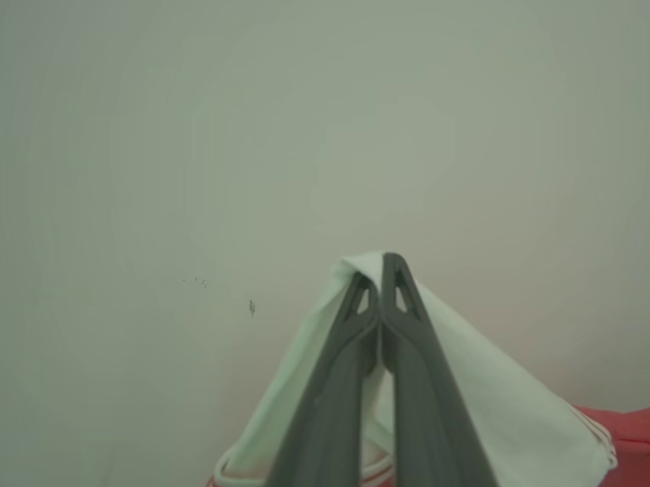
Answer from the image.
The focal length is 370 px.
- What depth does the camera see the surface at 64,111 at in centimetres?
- 19.0 cm
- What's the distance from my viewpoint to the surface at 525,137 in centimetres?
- 26.4 cm
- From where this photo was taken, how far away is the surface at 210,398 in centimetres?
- 23.0 cm
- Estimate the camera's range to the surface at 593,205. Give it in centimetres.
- 32.9 cm
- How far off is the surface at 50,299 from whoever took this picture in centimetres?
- 20.0 cm
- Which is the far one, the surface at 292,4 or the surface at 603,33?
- the surface at 603,33
